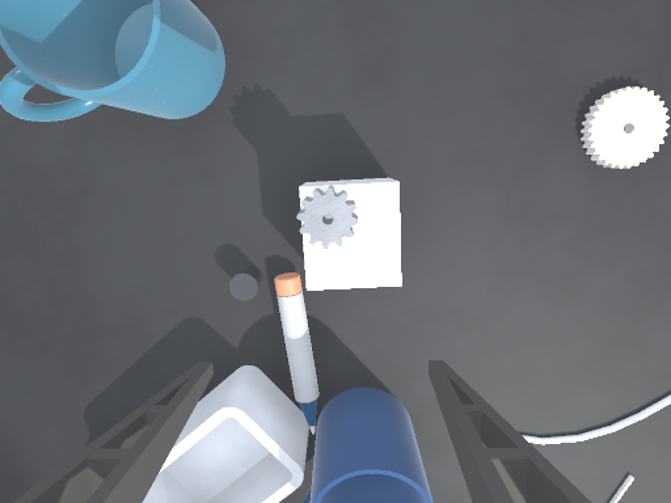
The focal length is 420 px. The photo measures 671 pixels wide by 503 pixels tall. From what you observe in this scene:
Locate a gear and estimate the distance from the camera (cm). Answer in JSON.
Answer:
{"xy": [332, 207], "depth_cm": 22.1}

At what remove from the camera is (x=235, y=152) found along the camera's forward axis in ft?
0.951

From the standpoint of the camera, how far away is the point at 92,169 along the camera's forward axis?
0.294 meters

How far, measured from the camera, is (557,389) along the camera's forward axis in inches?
12.85

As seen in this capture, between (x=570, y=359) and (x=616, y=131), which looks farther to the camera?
(x=570, y=359)

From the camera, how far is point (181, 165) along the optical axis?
292 millimetres

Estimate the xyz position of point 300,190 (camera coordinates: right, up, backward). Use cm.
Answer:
(-2.0, 3.5, -24.3)

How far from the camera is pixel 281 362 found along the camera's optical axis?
12.75 inches

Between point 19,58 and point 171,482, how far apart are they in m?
0.314

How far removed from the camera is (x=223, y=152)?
0.290m

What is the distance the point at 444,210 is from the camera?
29.7 centimetres

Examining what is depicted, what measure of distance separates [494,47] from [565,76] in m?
0.051

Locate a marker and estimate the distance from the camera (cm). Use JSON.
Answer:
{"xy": [298, 343], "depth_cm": 30.1}

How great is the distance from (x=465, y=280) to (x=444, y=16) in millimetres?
180

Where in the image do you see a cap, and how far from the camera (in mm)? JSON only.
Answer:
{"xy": [247, 283], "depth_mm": 288}

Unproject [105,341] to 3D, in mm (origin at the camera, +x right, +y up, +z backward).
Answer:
(-177, -69, -322)

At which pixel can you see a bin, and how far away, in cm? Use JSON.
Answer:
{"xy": [232, 449], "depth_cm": 33.8}

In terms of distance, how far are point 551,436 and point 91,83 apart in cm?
40.7

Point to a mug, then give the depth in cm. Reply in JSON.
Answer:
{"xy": [366, 447], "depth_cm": 26.0}

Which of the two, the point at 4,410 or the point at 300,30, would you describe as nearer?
the point at 300,30

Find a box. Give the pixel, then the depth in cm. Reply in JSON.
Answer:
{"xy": [368, 242], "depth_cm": 24.9}

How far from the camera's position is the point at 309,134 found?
0.287m
